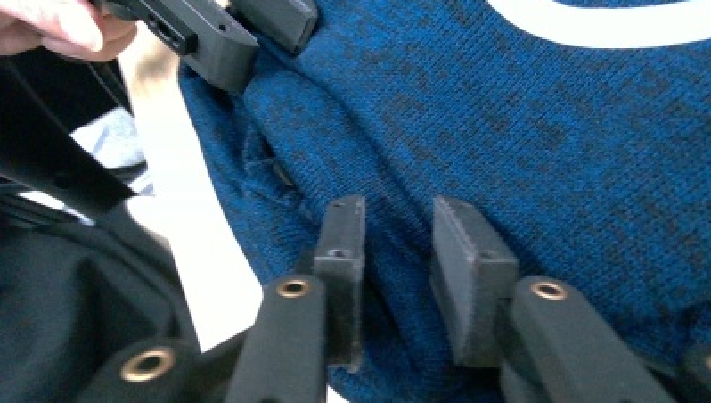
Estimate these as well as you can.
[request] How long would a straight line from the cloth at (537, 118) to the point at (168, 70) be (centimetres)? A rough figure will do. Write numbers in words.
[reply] Twenty-one centimetres.
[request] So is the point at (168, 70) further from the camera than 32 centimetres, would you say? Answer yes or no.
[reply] No.
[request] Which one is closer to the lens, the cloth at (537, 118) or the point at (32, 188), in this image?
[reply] The cloth at (537, 118).
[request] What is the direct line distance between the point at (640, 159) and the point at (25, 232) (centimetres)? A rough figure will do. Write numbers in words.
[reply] Forty-one centimetres.
